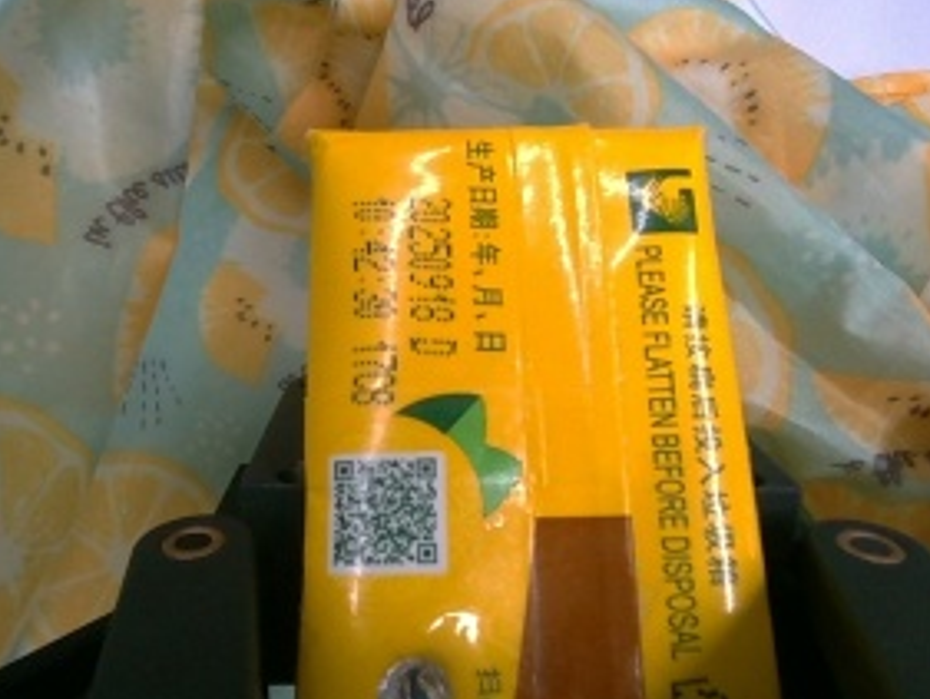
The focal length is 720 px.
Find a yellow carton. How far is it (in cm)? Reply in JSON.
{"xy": [537, 617], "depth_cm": 6.4}
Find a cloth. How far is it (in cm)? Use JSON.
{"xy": [18, 250], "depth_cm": 10.7}
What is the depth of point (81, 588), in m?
0.160
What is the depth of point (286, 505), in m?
0.075
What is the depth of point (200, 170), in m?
0.182
